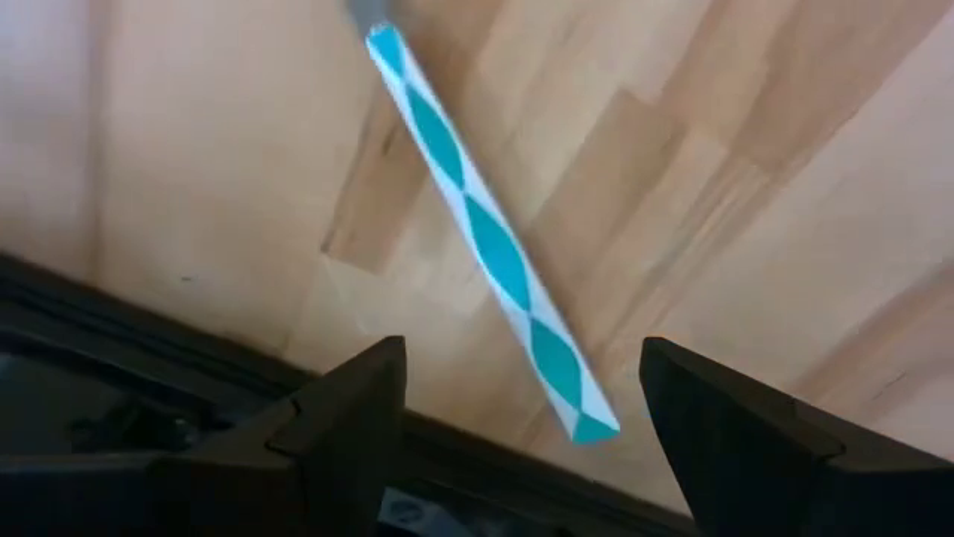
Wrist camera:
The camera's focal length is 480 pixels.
Q: find the forward offset of the teal-patterned blade at pixel 574,394 from the fingertips along the gripper's axis
Give it in mm.
A: Counting only the direction the gripper points, the teal-patterned blade at pixel 574,394 is ahead of the jaw tips by 20 millimetres.
Q: The teal-patterned blade at pixel 574,394: lateral and vertical shift needed to align the TCP in mm?
A: Lining the jaws up with the teal-patterned blade at pixel 574,394 requires a translation of 16 millimetres to the right and 23 millimetres down.
